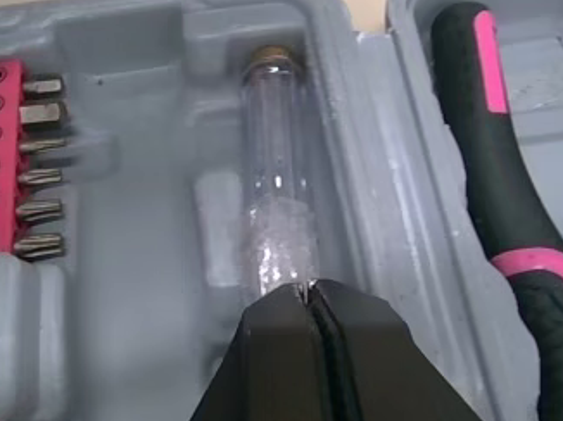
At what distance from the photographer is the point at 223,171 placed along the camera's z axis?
0.14 metres

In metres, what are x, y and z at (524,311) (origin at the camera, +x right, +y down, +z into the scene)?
(0.040, 0.017, 0.115)

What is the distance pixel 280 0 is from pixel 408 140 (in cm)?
4.2

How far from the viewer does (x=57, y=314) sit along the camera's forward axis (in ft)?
0.37

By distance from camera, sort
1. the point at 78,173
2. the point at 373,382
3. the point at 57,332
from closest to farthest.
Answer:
1. the point at 373,382
2. the point at 57,332
3. the point at 78,173

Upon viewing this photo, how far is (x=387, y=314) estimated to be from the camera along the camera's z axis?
8.5 centimetres

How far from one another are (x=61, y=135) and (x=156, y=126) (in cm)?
2.0

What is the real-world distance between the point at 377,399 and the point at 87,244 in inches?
3.22

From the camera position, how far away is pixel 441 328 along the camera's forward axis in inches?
4.30

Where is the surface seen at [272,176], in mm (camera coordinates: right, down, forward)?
(-2, -6, 126)

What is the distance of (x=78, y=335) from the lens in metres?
0.12

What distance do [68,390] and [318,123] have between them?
0.07 metres

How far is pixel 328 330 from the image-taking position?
80 millimetres

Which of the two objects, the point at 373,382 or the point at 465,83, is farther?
the point at 465,83

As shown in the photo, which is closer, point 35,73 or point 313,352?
point 313,352

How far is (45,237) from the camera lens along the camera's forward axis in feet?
0.40

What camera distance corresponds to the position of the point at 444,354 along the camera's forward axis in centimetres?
10.7

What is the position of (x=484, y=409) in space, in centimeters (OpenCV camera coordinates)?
(3.1, 3.1, 10.4)

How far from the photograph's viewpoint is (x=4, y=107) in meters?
0.13

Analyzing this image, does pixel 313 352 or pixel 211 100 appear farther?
pixel 211 100

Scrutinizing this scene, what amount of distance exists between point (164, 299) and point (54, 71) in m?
0.06

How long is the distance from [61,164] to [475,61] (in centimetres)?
8.7

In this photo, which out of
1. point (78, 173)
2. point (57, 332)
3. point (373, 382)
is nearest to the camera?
point (373, 382)
